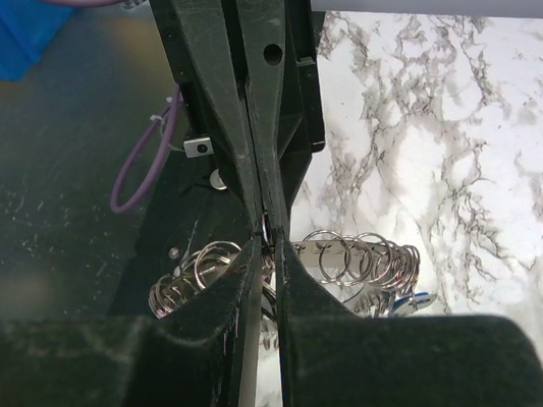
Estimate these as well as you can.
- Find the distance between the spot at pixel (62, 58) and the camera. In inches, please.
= 24.8
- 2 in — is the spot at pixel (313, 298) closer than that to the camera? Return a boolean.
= False
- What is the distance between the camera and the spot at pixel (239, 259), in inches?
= 4.8
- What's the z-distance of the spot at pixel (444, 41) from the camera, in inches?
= 22.0
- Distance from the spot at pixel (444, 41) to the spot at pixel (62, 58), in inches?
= 22.9
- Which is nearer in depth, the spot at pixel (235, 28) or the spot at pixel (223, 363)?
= spot at pixel (223, 363)
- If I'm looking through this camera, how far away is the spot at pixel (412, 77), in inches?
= 20.8
